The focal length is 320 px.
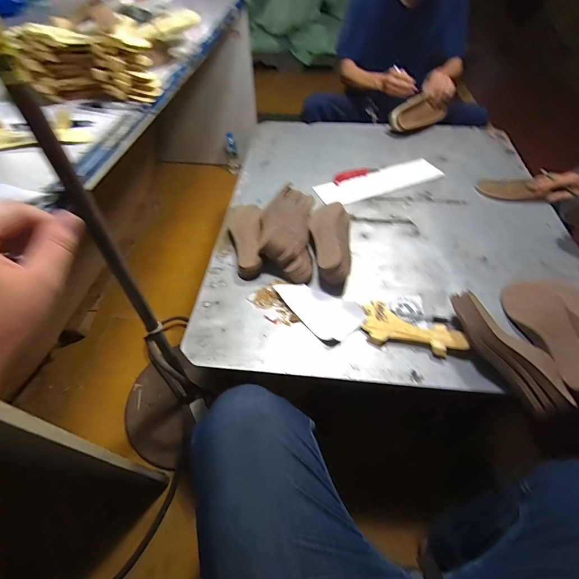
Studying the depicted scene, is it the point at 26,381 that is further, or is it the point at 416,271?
the point at 26,381

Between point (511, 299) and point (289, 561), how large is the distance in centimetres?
61.4

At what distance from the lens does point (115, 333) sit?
3.921ft

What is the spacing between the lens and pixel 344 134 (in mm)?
1217

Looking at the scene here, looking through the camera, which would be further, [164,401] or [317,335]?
[164,401]

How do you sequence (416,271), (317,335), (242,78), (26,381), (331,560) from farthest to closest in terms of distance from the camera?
1. (242,78)
2. (26,381)
3. (416,271)
4. (317,335)
5. (331,560)

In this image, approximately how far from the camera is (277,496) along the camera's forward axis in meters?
0.41

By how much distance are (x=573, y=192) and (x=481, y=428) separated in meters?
0.70

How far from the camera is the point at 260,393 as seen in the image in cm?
49.5

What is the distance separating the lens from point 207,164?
1.85 meters

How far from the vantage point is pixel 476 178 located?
98.8cm

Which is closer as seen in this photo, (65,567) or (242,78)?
(65,567)

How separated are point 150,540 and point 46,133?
36.05 inches

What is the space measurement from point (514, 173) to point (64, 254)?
1242mm

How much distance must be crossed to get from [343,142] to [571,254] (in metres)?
0.79

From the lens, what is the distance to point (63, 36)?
1.782 feet

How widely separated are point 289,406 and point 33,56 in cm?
74.6

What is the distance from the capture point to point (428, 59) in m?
1.23

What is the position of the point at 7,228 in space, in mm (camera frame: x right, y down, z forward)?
(-218, -47, 243)

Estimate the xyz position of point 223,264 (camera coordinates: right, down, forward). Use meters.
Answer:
(-0.158, -0.060, 0.757)

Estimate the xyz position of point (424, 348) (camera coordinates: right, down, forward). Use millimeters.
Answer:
(260, 112, 604)

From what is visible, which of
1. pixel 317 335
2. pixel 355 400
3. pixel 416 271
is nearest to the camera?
pixel 317 335

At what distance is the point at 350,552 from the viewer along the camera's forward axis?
420 mm
